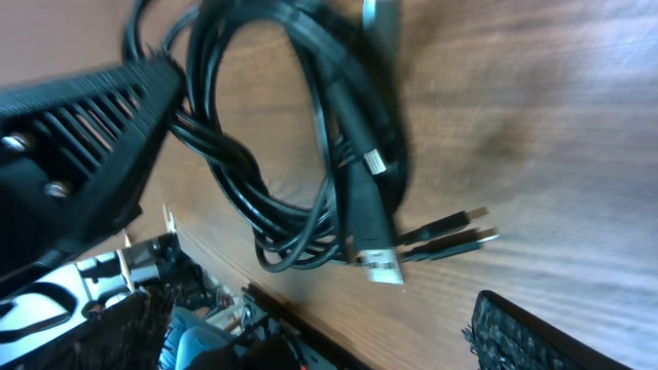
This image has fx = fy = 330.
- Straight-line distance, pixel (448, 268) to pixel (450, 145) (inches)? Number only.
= 3.8
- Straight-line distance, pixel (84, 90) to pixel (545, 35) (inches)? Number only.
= 8.4
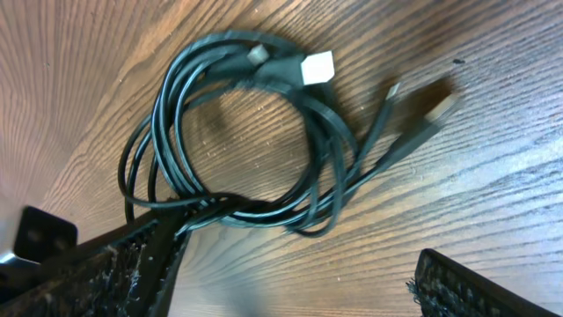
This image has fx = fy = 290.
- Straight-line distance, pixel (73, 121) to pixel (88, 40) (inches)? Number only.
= 4.8
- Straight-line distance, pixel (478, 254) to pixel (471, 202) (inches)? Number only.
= 1.6
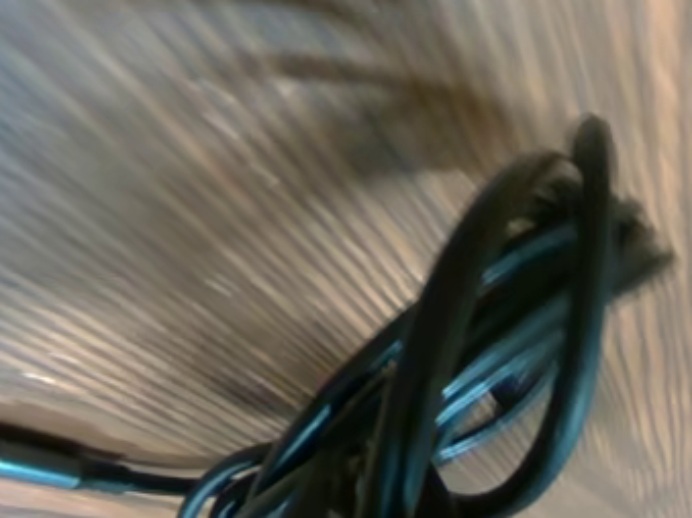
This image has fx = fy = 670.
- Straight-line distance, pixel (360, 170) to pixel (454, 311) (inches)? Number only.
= 2.5
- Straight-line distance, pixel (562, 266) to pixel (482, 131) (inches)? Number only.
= 2.0
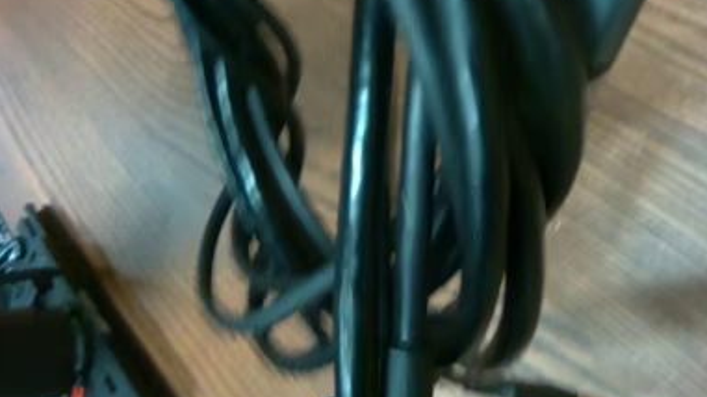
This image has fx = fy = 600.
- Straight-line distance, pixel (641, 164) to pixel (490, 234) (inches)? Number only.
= 7.6
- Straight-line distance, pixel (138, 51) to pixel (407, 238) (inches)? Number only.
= 18.2
